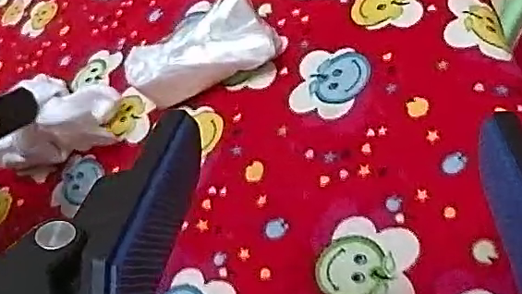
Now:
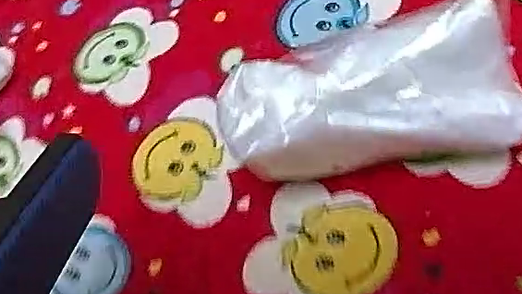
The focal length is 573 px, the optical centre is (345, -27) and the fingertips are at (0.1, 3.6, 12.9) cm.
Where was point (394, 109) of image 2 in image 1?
[200, 51]
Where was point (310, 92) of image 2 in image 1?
[164, 53]
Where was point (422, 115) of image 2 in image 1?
[214, 51]
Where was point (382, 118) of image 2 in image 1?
[195, 57]
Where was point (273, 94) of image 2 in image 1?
[147, 58]
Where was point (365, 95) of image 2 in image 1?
[185, 48]
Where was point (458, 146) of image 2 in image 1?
[242, 66]
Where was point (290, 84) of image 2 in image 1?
[153, 52]
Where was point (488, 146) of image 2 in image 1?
[253, 63]
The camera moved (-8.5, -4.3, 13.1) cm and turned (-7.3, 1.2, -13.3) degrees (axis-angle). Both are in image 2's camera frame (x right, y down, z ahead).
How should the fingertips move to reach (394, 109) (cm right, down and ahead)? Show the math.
In image 1: (200, 51)
Lens distortion: small
With the camera's turn undone = (200, 51) rotated by (7.3, -1.2, 13.3) degrees = (182, -58)
Parallax in x = 182 - 394 = -212 px
Pixels from centre = 182 - 345 = -163 px
Depth = (focal length · move right - pixels from centre · move ahead) / parallax = (573 · (-8.5) - (-163) · 13.1) / (-212) = (-4870.5 - (-2135.3)) / (-212) = -2735.2 / (-212) = 12.9 cm
Right of the camera = (x - centre x) · depth / focal length = (394 - 345) · 12.9 / 573 = 1.1 cm
Down from the camera = (y - centre y) · depth / focal length = (109 - (-27)) · 12.9 / 573 = 3.1 cm
Offset = (right, down, depth) - fingertips = (1.1, 3.1, 12.9) - (0.1, 3.6, 12.9) = (1.0, -0.5, 0.0) cm
If I closed now, would that point be between the fingertips? yes
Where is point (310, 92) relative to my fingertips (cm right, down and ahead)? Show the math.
In image 1: (164, 53)
Lens distortion: too large to triangulate
Estimated depth ≈ 12.3 cm
Right of the camera = (x - centre x) · depth / focal length = (310 - 345) · 12.3 / 573 = -0.8 cm
Down from the camera = (y - centre y) · depth / focal length = (92 - (-27)) · 12.3 / 573 = 2.6 cm
Offset = (right, down, depth) - fingertips = (-0.8, 2.6, 12.3) - (0.1, 3.6, 12.9) = (-0.9, -1.0, -0.6) cm
If I closed now, would that point be between the fingertips? maybe
